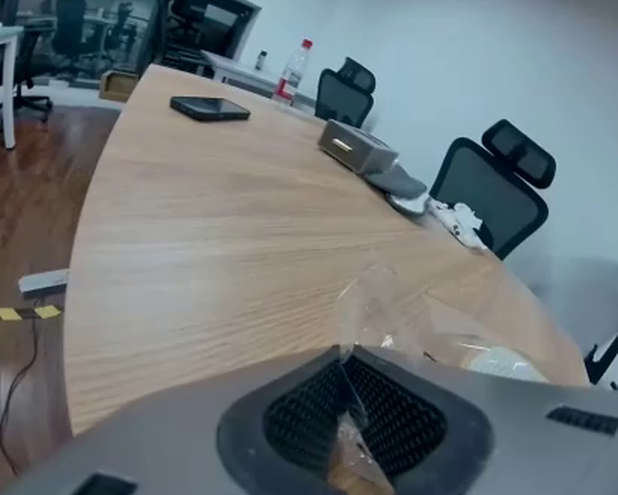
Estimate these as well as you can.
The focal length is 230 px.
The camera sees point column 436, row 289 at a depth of 0.25 metres.
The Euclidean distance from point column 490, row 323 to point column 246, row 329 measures 0.31 metres.
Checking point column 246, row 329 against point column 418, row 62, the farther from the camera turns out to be point column 418, row 62.
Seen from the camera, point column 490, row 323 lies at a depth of 0.24 metres.
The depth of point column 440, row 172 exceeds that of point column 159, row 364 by 0.76 metres.
